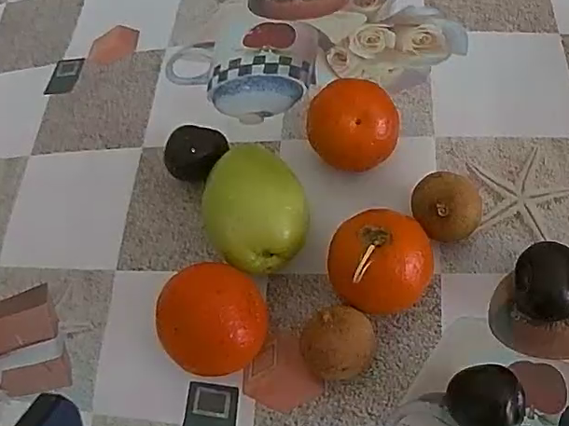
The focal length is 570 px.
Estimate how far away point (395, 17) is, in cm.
27.5
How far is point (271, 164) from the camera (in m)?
0.214
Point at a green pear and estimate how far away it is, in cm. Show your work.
Position in the image: (255, 211)
Edges: (216, 162), (292, 256)
Size in pixels = √((292 − 216)² + (256 − 162)²) = 121 px
Real size ≈ 4.5 cm
Depth = focal length × real size ÷ size in pixels = 570 × 4.5 ÷ 121 = 21.2 cm
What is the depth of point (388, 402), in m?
0.198
